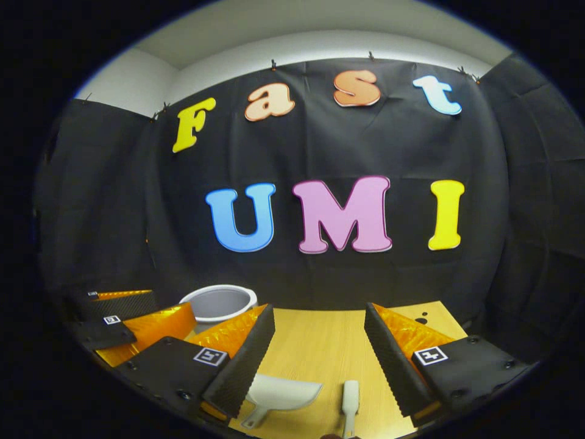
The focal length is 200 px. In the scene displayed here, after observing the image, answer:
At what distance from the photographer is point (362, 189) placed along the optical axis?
56.4 centimetres

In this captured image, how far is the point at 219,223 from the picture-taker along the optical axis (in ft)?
2.38

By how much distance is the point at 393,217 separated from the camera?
1.841 ft

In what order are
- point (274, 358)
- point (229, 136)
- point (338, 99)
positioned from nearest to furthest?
point (274, 358)
point (338, 99)
point (229, 136)

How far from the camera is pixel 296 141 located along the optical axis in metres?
0.59

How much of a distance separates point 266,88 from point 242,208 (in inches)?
21.20

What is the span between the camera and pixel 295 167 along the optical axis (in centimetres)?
61.4

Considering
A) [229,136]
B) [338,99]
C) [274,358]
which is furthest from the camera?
[229,136]

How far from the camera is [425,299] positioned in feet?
1.90

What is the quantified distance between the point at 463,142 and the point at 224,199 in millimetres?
922

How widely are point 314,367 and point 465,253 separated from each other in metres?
0.69

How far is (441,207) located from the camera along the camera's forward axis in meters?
0.51

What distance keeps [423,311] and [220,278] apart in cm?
84.6

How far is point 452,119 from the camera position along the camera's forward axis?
0.43 metres

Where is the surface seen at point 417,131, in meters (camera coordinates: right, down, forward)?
(0.397, -0.338, 0.482)

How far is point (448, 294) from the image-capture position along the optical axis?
548 millimetres

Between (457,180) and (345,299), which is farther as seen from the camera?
(345,299)

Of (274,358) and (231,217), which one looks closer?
(274,358)

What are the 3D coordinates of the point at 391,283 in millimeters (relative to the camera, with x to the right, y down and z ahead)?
(354, 267, 605)

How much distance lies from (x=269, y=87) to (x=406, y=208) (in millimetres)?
707

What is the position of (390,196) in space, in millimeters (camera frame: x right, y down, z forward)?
(303, -86, 550)

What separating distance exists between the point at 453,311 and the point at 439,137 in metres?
0.84
